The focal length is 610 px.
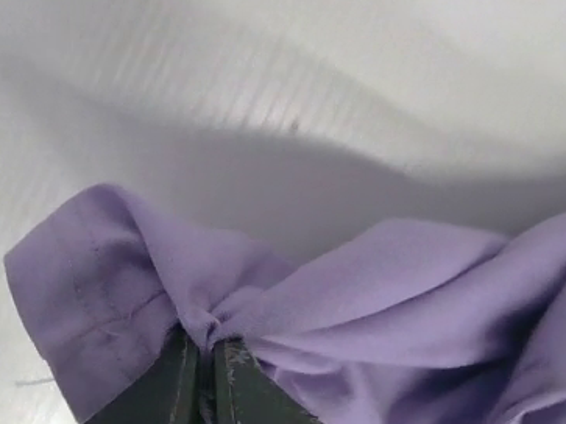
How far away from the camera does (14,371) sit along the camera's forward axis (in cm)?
23.5

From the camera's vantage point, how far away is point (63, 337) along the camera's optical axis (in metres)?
0.133

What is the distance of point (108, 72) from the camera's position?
209 millimetres

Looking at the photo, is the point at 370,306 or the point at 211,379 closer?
the point at 211,379

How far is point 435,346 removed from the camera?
196 mm

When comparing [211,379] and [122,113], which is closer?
[211,379]

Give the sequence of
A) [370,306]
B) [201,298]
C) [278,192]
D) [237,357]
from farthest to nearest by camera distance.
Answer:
[278,192]
[370,306]
[201,298]
[237,357]

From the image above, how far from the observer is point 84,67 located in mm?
207

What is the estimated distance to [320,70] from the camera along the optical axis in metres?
0.229

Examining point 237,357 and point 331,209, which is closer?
point 237,357

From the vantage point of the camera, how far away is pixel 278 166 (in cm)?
23.5

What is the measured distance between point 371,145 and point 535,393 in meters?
0.109

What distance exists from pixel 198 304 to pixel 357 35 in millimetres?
133

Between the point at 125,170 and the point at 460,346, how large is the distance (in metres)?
0.129

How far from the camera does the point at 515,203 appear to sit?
0.267 metres

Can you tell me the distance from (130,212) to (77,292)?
0.022 metres

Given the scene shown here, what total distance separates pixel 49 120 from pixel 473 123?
159 mm

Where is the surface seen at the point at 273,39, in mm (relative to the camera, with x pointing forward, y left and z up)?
(221, 4, 60)

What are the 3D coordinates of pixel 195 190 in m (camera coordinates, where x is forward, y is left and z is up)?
(0.229, 0.033, 0.007)

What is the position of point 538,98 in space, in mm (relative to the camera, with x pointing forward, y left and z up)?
(256, -98, 43)

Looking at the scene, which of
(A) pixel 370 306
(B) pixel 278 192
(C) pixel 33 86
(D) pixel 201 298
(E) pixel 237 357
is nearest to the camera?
(E) pixel 237 357

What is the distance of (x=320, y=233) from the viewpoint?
24.8 cm

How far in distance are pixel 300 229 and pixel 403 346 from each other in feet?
0.237
